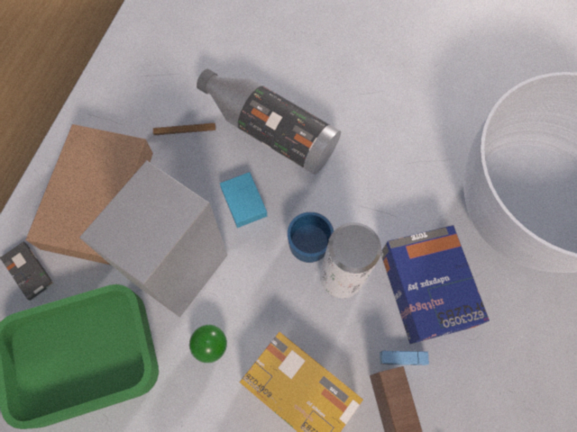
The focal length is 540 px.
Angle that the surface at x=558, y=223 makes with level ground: 0 degrees
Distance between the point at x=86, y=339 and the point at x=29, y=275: 107 mm
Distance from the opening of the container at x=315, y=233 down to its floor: 32 mm
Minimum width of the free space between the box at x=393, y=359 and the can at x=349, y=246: 72 mm
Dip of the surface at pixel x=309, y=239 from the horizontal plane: 0 degrees
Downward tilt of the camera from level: 70 degrees
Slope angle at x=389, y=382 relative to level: 0 degrees
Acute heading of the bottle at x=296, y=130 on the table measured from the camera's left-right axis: 34 degrees
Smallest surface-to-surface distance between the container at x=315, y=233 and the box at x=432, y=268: 61 mm
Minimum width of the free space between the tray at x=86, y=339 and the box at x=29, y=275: 21 mm
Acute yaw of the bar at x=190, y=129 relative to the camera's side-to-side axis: 6 degrees
